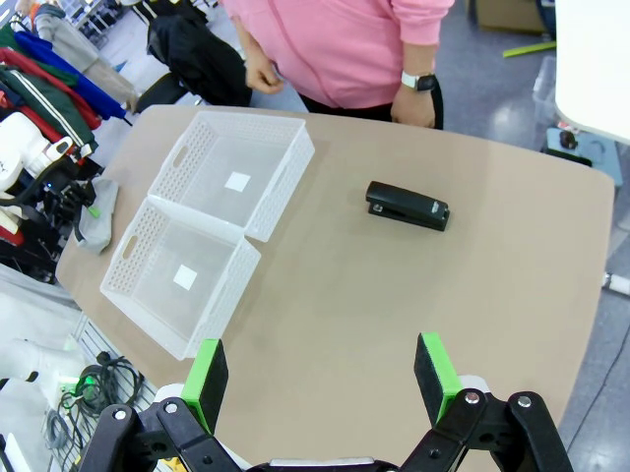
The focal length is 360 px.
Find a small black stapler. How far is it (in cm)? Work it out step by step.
Location: (392, 202)
Endpoints: (366, 195), (447, 216)
Size in pixels = √((447 − 366)² + (216 − 195)²) = 84 px
Actual size ≈ 11.5 cm
Distance from the camera = focal length × actual size ÷ size in pixels = 360 × 11.5 ÷ 84 = 49.3 cm
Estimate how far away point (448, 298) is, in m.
0.443
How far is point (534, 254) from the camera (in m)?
0.415
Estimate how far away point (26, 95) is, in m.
1.242
